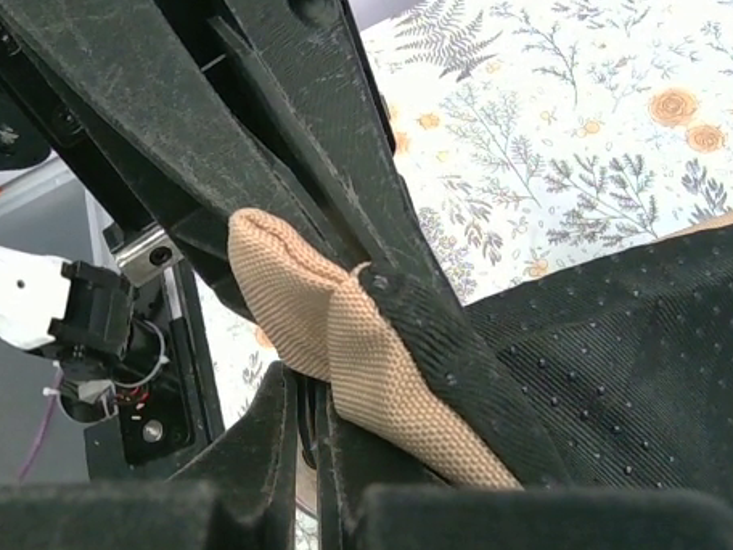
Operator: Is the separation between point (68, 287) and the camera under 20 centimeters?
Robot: nope
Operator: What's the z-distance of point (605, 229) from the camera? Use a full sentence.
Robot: The distance from the camera to point (605, 229) is 53 centimeters.
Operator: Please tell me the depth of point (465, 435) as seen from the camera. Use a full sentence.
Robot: Relative to the camera, point (465, 435) sits at a depth of 9 centimeters.
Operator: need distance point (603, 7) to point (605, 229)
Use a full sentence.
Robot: The direct distance between point (603, 7) and point (605, 229) works out to 24 centimeters.
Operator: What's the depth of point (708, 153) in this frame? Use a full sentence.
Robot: Point (708, 153) has a depth from the camera of 54 centimeters.
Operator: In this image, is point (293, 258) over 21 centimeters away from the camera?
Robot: nope
